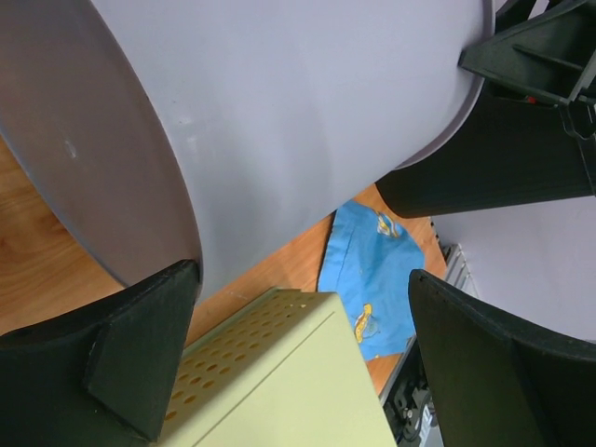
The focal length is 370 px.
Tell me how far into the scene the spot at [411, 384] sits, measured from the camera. 52.4 cm
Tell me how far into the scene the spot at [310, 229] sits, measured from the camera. 43.8 cm
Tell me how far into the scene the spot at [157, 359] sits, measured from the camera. 11.0 cm
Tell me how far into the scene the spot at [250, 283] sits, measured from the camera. 35.6 cm
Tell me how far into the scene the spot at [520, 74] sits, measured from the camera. 25.1 cm
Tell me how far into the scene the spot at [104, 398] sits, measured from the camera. 8.1 cm
